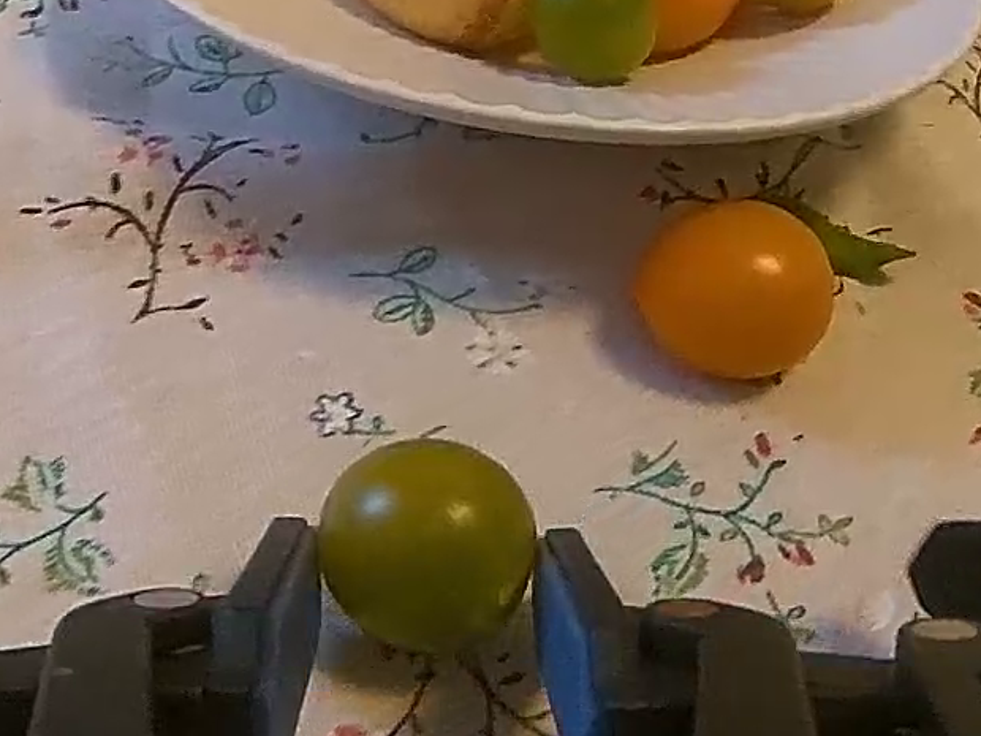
### After trading the spots of the green tomato at (429, 545) and the orange tomato at (733, 292), which way would the green tomato at (429, 545) have moved in the picture, left or right?
Right

### Is a leftward sweep from the image centre the one that risks meeting the orange tomato at (733, 292)?
No

